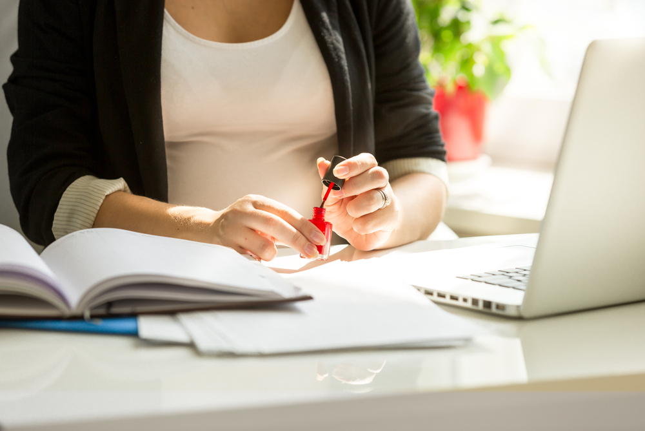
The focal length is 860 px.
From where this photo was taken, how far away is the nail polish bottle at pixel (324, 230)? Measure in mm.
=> The depth is 795 millimetres.
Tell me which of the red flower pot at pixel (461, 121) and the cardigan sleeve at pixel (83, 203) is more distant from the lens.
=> The red flower pot is deeper.
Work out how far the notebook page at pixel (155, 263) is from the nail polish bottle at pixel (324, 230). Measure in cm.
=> It's about 19.7 centimetres.
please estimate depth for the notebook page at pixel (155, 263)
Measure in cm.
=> Approximately 64.5 centimetres.
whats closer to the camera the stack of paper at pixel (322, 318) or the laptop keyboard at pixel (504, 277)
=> The stack of paper is the nearer one.
